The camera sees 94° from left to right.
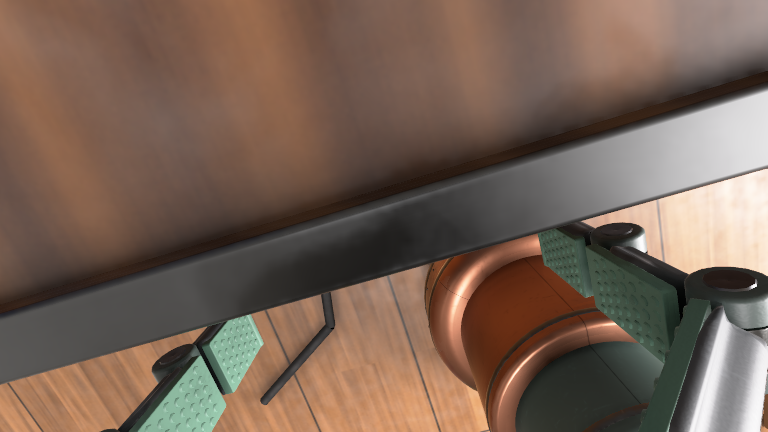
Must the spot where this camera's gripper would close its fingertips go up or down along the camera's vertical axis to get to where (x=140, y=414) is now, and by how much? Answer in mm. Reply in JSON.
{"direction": "down", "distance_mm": 29}

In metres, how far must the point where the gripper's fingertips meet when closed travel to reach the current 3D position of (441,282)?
0.740

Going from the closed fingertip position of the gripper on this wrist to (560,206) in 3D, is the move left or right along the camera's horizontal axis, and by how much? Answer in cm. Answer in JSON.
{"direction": "right", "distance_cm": 3.8}

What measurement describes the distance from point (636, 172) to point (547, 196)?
0.067 ft

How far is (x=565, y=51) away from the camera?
0.089 meters

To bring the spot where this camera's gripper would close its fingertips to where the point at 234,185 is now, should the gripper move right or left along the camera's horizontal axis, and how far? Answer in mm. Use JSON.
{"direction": "left", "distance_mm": 45}

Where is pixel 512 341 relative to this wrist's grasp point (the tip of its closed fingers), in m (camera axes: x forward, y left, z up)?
(0.461, -0.222, -0.189)

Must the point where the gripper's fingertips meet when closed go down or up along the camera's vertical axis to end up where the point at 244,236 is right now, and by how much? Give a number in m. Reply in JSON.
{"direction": "up", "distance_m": 0.026}

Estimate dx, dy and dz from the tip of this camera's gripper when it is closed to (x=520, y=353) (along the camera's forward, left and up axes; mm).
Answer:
(427, -223, -198)

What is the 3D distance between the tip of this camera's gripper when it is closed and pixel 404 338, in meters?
1.012

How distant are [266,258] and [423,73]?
0.061 meters

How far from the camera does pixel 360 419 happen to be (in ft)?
3.946

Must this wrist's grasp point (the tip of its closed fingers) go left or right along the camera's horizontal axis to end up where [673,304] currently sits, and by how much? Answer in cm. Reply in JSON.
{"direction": "right", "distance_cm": 6.8}

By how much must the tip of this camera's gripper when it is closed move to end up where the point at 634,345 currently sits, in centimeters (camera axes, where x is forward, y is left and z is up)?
(40.3, -39.5, -17.5)

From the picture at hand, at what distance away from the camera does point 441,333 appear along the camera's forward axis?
2.924 feet

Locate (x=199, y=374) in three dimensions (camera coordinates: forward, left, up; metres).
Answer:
(0.128, 0.066, -0.057)

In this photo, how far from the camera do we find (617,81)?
0.091 m

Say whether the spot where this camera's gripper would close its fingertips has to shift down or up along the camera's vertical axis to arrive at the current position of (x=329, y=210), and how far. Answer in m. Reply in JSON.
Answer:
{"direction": "up", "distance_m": 0.032}

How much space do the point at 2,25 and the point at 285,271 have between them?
9.3cm

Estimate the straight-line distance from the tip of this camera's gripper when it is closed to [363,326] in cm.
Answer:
98.9
